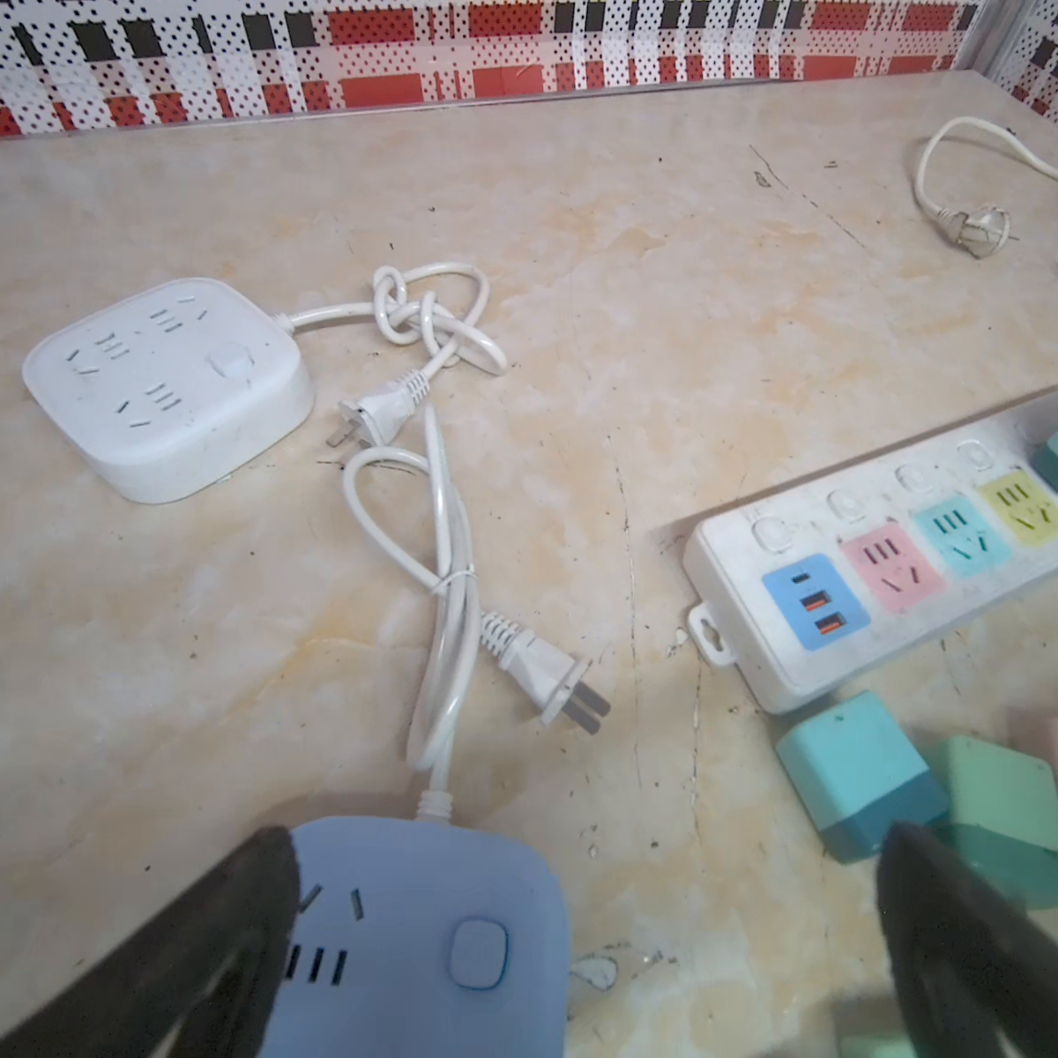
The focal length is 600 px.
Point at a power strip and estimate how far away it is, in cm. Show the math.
Position in the image: (847, 567)
Edge pixels: (913, 443), (990, 605)
Apparent size = √((990 − 913)² + (605 − 443)²) = 179 px
Actual size ≈ 8.0 cm
Depth = focal length × actual size ÷ apparent size = 600 × 8.0 ÷ 179 = 26.8 cm
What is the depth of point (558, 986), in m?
0.167
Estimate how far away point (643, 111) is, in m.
0.523
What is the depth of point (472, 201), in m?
0.421
